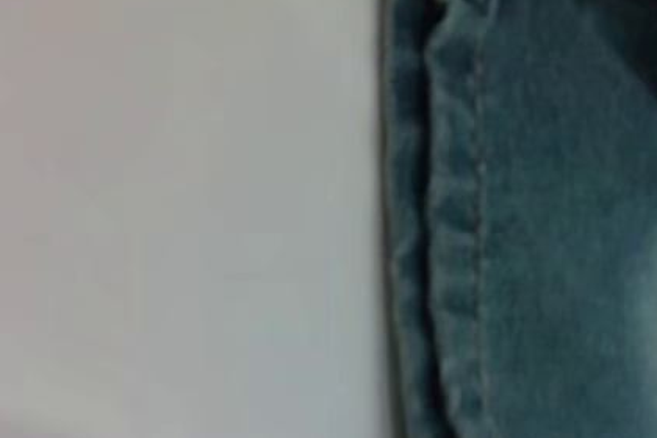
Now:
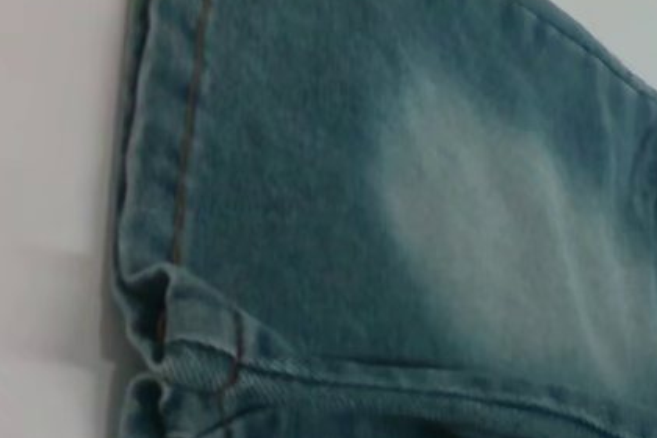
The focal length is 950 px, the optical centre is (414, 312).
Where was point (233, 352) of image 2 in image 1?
out of view
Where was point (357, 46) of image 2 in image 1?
out of view
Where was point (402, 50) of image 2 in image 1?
out of view
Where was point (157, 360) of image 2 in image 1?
out of view
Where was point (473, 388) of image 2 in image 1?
out of view
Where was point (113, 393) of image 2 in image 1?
out of view
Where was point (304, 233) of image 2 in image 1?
out of view
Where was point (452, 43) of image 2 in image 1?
out of view
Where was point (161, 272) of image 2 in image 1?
out of view
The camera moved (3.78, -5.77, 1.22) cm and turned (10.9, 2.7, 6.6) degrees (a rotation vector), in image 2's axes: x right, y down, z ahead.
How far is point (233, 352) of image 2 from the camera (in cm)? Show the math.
In image 1: out of view, so can't triangulate
Depth ≈ 18.5 cm
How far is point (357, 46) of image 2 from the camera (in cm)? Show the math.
In image 1: out of view, so can't triangulate
Depth ≈ 28.0 cm
